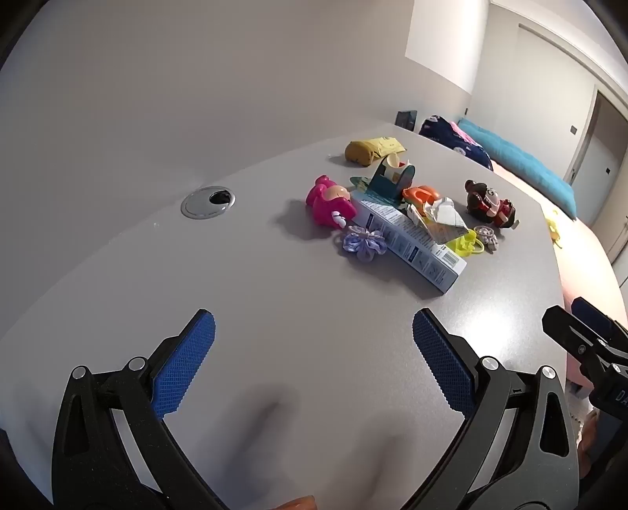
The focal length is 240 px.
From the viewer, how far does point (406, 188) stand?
280mm

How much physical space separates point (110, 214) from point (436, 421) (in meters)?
0.355

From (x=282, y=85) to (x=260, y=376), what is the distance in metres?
0.347

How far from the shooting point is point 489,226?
0.301 metres

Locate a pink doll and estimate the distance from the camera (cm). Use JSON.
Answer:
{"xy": [330, 202], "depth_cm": 22.7}

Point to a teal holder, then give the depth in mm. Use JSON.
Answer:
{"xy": [393, 179], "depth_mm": 262}

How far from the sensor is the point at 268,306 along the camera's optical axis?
0.589 feet

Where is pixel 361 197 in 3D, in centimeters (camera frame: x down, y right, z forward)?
(-5.6, 4.8, 25.0)

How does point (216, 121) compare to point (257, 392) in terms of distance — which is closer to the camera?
point (257, 392)

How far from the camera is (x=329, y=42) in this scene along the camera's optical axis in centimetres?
28.4

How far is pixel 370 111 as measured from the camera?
508mm

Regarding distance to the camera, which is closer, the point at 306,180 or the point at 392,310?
the point at 392,310

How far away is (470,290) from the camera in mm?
210

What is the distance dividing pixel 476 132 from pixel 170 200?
2268mm

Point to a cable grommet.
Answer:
(208,200)

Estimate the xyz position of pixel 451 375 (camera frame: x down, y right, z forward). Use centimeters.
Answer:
(4.6, 4.9, 7.0)

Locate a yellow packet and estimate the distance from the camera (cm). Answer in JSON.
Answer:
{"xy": [375, 149], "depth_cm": 37.5}

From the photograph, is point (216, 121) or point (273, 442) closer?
point (273, 442)

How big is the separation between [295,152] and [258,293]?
0.913 ft

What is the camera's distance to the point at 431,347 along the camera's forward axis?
8.9 centimetres

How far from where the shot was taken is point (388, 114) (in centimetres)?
58.9
